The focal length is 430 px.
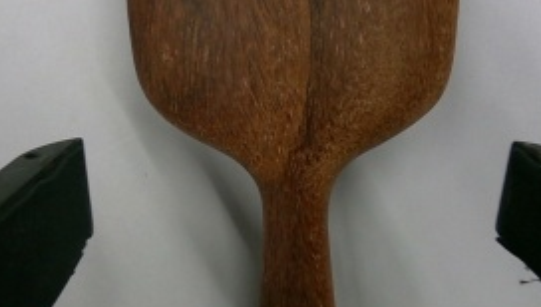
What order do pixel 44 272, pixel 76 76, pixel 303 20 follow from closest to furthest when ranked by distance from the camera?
1. pixel 44 272
2. pixel 303 20
3. pixel 76 76

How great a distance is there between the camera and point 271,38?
9.7 cm

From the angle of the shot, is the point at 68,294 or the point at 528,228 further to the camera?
the point at 68,294

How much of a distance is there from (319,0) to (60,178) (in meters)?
0.065

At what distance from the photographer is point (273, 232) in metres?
0.112

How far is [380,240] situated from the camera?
14.0 cm

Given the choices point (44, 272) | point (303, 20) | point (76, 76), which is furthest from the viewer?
point (76, 76)

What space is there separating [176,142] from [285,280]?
0.055 metres

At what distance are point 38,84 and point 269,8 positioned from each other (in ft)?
0.282

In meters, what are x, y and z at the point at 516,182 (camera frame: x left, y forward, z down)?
(-0.047, 0.085, 0.005)

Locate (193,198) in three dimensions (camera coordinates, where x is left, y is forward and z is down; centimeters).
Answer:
(2.5, 13.9, 1.4)

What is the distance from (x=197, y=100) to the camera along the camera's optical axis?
10.3cm

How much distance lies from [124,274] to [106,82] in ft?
0.202

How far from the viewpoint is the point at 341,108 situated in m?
0.102

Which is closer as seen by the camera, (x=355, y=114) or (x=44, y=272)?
(x=44, y=272)

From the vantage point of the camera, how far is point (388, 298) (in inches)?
5.55

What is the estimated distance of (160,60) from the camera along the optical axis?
10.2 cm

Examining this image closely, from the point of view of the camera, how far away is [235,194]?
0.456ft

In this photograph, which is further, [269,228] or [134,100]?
[134,100]

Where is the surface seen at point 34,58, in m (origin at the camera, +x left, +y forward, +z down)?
(0.077, 0.136, -0.031)

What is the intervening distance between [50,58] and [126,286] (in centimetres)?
7.7

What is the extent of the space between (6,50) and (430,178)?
0.468ft

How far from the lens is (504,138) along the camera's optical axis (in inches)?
5.51
